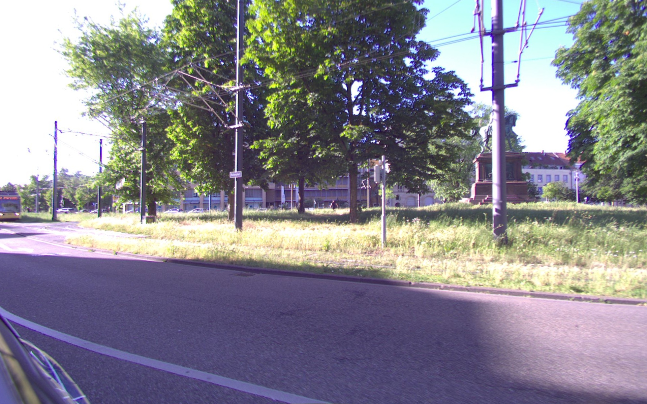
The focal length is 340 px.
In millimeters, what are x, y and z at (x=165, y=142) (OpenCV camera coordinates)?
(-11970, -4430, 26382)

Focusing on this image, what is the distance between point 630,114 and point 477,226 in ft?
35.4

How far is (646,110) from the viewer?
17.2m

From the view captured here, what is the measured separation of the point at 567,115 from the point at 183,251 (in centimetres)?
2549

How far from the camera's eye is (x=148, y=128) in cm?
2524

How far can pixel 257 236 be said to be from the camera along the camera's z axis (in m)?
14.3

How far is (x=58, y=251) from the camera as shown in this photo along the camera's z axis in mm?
12219

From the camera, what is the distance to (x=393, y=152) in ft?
45.7

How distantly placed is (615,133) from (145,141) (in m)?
28.9

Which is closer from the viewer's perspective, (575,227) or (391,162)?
(575,227)

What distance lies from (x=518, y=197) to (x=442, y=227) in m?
27.0

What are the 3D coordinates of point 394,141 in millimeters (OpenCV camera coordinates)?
(3339, -2506, 14704)

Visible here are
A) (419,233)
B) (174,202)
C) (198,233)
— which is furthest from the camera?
(174,202)

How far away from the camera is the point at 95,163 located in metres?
27.0

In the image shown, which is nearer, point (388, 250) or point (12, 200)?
point (388, 250)

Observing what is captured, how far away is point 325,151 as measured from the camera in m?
15.6

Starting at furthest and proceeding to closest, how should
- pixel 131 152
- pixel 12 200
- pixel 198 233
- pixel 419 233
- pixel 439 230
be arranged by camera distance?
pixel 12 200, pixel 131 152, pixel 198 233, pixel 439 230, pixel 419 233

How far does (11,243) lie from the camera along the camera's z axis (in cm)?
1537

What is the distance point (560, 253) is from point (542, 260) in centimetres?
51

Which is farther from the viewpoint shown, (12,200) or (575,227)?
(12,200)

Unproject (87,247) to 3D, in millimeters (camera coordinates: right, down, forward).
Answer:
(-9037, 1780, 13166)

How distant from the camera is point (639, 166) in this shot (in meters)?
16.0

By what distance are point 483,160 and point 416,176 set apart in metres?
26.8
